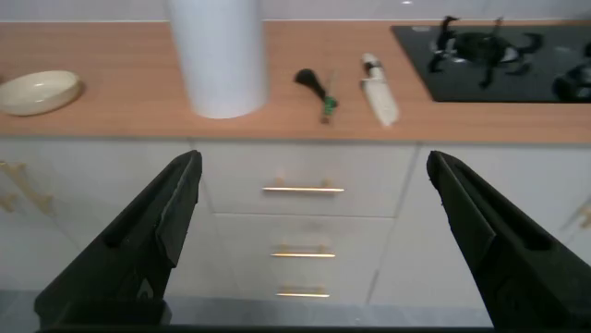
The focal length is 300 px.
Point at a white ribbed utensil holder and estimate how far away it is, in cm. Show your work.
Position in the image: (219, 55)
Endpoints: (180, 61), (264, 53)
Size in the image = √((264 − 180)² + (61 − 53)²) = 84 px
Physical size ≈ 12.7 cm
Distance = focal length × physical size / size in the image = 300 × 12.7 / 84 = 45.4 cm
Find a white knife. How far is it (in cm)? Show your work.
Position in the image: (379, 90)
Endpoints: (365, 94), (388, 85)
Size in the image = √((388 − 365)² + (94 − 85)²) = 25 px
Physical size ≈ 4.6 cm
Distance = focal length × physical size / size in the image = 300 × 4.6 / 25 = 55.2 cm
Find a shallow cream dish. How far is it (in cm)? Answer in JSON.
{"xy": [38, 91], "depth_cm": 57.2}
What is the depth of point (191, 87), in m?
0.460
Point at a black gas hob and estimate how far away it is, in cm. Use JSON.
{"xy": [488, 60], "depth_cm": 62.8}
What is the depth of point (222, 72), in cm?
44.0
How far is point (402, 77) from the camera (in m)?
0.595
